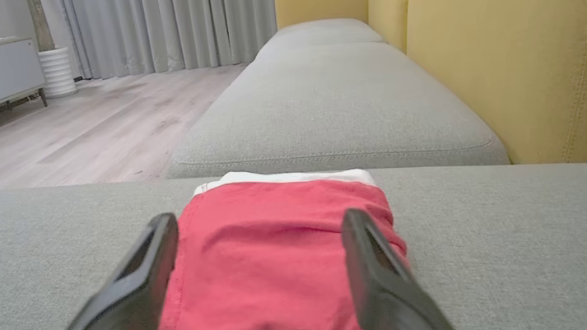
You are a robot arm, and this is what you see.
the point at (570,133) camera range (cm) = 58.0
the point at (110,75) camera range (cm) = 388.6
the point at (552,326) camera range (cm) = 24.1
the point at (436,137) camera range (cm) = 65.1
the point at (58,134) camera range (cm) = 216.3
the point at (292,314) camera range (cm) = 20.9
